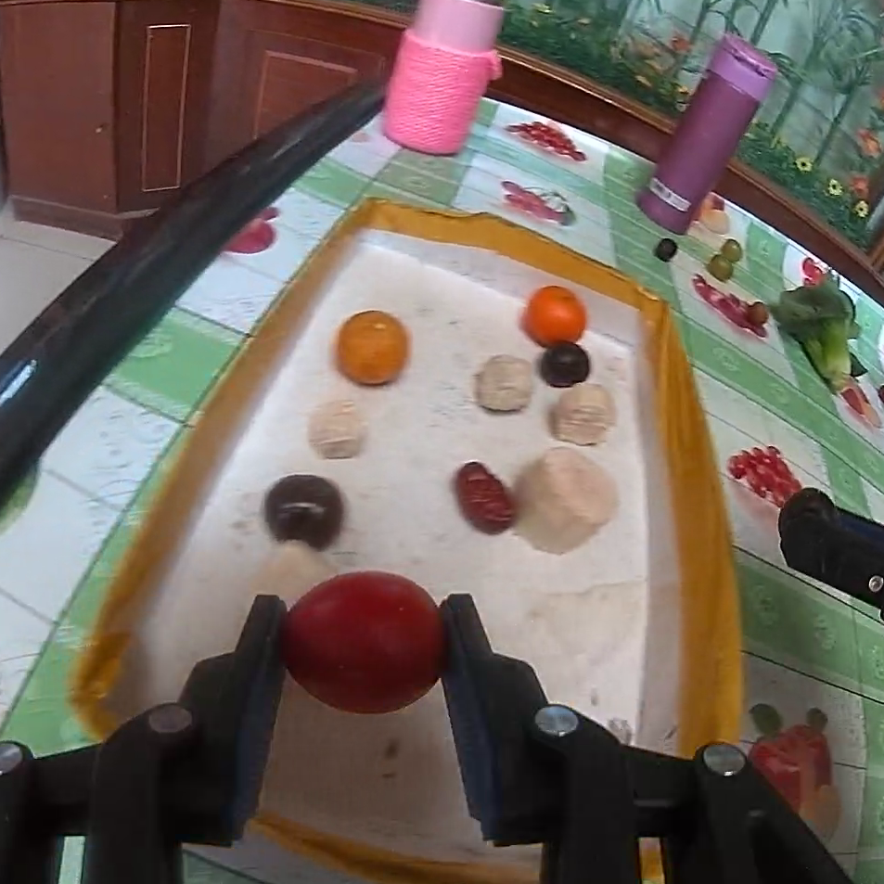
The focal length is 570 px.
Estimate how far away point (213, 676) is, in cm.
8.6
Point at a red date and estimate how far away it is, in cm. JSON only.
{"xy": [483, 496], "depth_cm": 21.3}
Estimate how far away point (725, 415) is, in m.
0.310
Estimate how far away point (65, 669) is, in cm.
15.5
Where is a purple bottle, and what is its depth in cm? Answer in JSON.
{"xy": [707, 134], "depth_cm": 39.3}
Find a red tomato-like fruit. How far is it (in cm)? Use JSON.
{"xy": [363, 642], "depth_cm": 10.0}
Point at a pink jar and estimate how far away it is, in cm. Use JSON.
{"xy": [443, 67], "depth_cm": 36.0}
